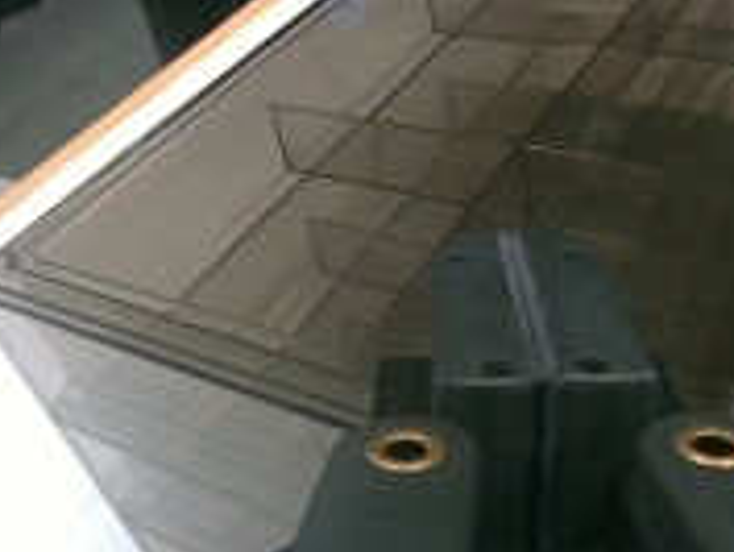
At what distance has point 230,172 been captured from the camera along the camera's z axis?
0.201 metres

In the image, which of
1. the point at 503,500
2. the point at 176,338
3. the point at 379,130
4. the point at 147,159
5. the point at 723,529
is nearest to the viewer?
the point at 723,529

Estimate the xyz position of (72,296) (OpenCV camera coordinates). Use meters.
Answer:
(-0.047, 0.004, 0.149)

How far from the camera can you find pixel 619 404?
81mm

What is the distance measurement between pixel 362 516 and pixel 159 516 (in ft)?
0.417

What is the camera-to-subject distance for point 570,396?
81 mm

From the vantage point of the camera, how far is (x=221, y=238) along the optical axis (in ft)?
0.655

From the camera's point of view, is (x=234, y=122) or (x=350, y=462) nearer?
(x=350, y=462)

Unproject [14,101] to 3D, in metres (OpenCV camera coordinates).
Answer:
(-0.811, -0.401, 2.195)

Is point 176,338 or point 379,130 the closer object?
point 176,338

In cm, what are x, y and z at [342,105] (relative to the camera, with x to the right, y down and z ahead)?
(-0.6, -4.2, 22.9)

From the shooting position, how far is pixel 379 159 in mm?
208

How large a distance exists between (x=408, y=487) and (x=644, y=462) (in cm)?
2.0

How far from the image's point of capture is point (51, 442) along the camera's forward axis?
27.3 centimetres

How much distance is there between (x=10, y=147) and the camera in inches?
79.19

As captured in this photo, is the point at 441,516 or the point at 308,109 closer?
the point at 441,516

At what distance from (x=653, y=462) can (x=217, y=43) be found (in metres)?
0.455

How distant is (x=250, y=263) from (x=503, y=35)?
0.388ft

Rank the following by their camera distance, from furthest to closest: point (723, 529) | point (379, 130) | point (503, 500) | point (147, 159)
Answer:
point (379, 130), point (147, 159), point (503, 500), point (723, 529)

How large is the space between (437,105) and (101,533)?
14.7 centimetres

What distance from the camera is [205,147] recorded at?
19.6 cm

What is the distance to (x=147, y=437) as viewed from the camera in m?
0.156

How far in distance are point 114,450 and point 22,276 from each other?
3.7cm
